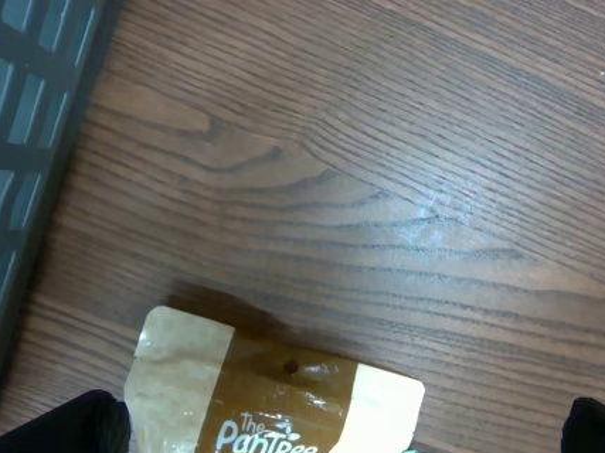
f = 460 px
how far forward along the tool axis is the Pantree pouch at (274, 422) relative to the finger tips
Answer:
about 97 mm
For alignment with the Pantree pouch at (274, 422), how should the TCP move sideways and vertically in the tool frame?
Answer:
33 mm to the left, then 102 mm down
